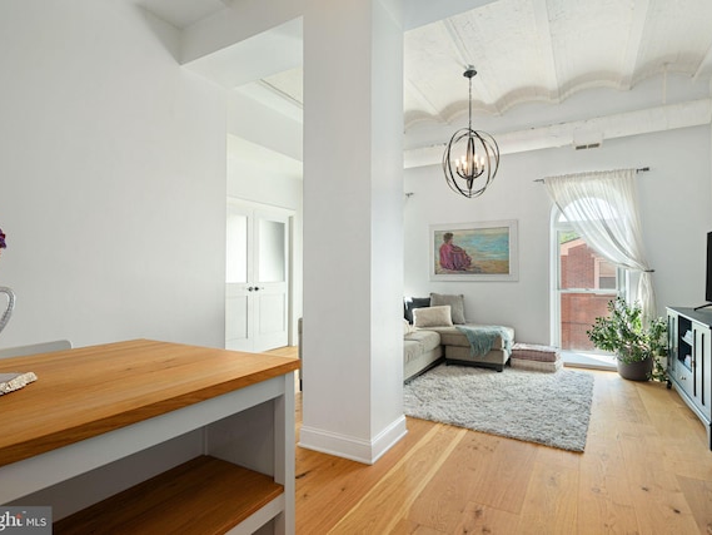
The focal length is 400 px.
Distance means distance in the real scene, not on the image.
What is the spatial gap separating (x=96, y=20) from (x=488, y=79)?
3.67 metres

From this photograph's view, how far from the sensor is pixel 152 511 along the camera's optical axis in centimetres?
105

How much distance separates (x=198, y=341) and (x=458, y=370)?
280 centimetres

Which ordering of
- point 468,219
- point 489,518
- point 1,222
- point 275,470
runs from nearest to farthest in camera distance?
point 275,470
point 489,518
point 1,222
point 468,219

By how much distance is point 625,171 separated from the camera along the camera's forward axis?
14.8 ft

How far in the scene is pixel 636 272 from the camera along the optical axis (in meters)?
4.55

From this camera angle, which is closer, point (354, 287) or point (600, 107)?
point (354, 287)

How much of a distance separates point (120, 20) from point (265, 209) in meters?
2.92

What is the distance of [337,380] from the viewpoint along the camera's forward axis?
249 cm

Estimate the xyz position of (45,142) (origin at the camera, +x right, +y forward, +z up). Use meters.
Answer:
(-1.96, 2.55, 0.79)

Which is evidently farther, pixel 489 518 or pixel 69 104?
pixel 69 104

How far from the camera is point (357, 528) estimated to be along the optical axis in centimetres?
177

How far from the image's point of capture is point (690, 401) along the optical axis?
3004mm

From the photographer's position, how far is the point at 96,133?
2797 mm

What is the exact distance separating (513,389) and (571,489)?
1752mm

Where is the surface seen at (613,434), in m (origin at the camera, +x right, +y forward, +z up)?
(1.82, 2.75, -1.18)

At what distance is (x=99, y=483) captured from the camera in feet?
3.59

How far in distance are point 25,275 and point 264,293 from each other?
3324 mm

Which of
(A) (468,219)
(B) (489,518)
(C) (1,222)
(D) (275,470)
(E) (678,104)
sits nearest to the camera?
(D) (275,470)

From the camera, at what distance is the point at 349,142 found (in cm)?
246

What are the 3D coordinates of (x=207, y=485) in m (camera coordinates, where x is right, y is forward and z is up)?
(-0.43, 1.16, -0.63)

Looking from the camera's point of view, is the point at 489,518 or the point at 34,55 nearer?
the point at 489,518

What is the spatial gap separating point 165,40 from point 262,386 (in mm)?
3290
